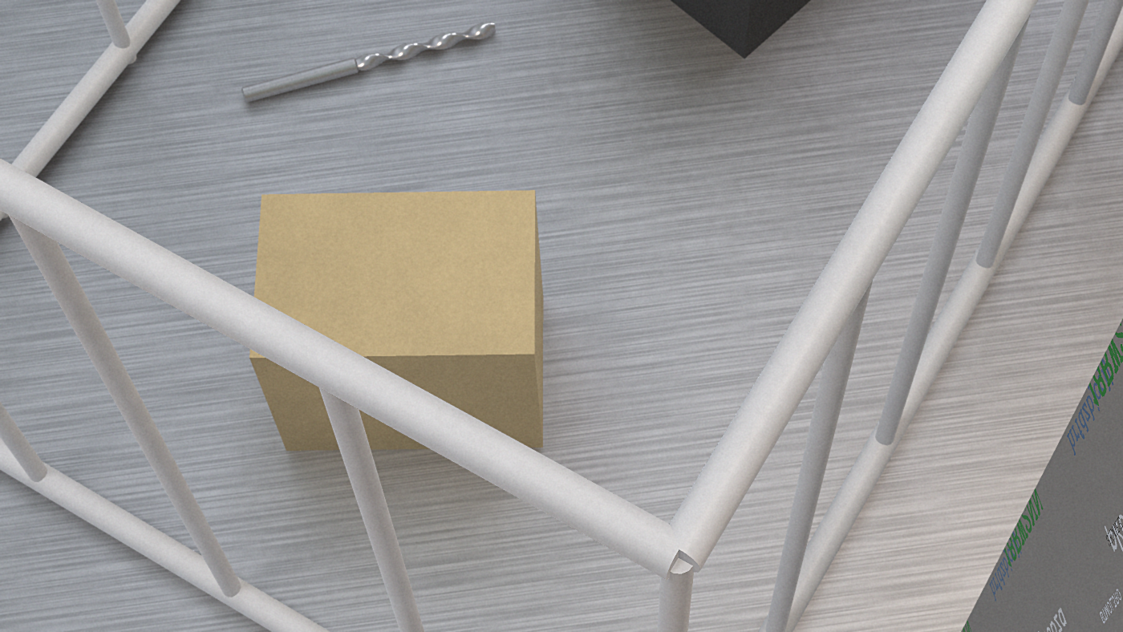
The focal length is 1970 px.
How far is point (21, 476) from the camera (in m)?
0.389
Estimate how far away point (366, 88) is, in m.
0.434
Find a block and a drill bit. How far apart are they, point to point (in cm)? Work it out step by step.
Block: at (409, 302), depth ≈ 36.1 cm
Drill bit: at (360, 63), depth ≈ 43.3 cm
Difference across the image ≈ 5.5 cm
Depth difference = 43.3 - 36.1 = 7.2 cm
Distance = √(difference across the image² + depth difference²) = √(5.5² + 7.2²) = 9.1 cm
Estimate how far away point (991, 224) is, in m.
0.388
